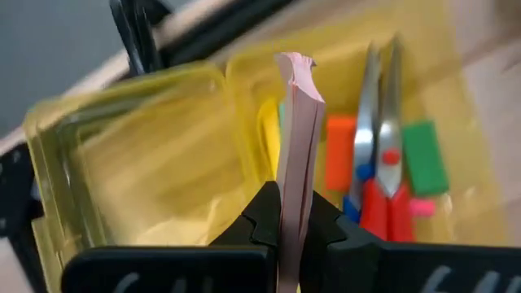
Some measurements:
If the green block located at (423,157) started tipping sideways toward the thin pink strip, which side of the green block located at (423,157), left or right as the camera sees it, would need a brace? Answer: Left.
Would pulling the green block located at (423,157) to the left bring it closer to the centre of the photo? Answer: Yes.
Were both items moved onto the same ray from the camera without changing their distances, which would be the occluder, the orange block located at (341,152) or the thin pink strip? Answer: The thin pink strip.
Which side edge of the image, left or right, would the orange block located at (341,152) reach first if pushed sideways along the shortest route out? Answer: Right.
